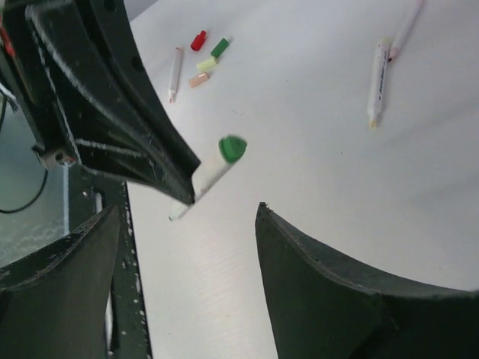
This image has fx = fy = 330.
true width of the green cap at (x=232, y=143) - 0.5 inches
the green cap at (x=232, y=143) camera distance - 5.7 inches
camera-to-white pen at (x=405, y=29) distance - 14.1 inches
